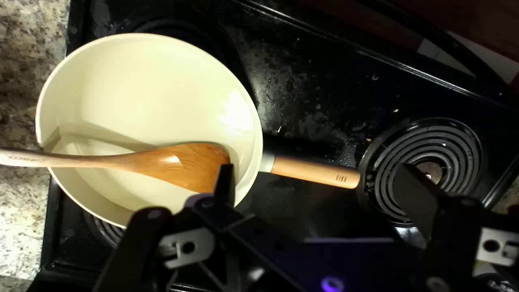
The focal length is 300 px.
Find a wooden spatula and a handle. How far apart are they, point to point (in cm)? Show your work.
Wooden spatula: at (184, 164), depth ≈ 44.4 cm
Handle: at (341, 177), depth ≈ 44.6 cm
Difference in the image plane ≈ 23.6 cm
Depth difference = 44.6 − 44.4 = 0.2 cm
Distance = √(difference in the image plane² + depth difference²) = √(23.6² + 0.2²) = 23.6 cm
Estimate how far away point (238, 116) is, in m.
0.424
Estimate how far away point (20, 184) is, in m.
0.532
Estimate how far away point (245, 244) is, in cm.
8.7
